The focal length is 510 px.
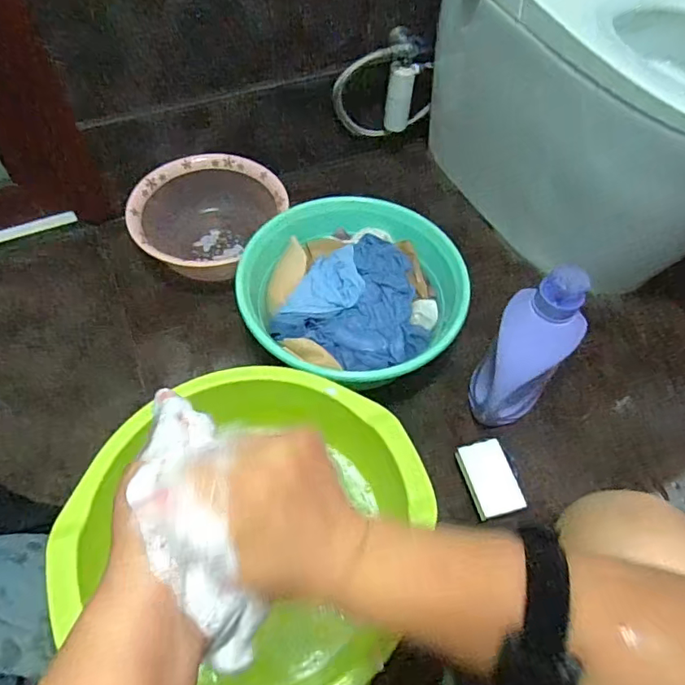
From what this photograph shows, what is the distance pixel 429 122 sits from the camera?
1.162 meters

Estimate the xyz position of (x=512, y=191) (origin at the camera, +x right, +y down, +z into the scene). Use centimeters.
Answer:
(34.5, -30.6, 104.2)

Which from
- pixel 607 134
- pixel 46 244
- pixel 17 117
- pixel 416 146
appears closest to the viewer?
pixel 607 134

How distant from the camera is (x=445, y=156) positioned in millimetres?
1161

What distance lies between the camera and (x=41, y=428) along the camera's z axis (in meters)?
0.865

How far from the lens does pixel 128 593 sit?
237mm

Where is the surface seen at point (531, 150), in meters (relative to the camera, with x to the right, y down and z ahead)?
(0.352, -0.357, 0.958)

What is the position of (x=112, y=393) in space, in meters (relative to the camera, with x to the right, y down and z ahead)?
(-0.403, 0.089, 0.903)

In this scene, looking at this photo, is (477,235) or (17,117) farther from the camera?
(477,235)

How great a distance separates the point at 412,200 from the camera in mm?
1231

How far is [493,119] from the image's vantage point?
3.296 ft

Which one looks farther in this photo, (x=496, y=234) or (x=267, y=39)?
(x=496, y=234)

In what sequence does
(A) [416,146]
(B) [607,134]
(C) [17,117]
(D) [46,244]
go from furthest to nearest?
(A) [416,146] → (D) [46,244] → (C) [17,117] → (B) [607,134]

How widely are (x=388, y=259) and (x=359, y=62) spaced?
16.79 inches

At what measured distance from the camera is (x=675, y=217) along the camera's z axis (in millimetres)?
843

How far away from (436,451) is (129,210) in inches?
28.26

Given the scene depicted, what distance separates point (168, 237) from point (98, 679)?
946 millimetres

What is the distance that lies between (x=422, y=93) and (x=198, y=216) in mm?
553

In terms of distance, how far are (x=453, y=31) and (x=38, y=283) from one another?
93.7 centimetres

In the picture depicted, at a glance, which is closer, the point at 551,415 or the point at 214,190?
the point at 551,415

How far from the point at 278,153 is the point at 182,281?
14.91 inches

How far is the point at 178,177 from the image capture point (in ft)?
3.439

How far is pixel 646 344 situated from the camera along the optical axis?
0.991 m
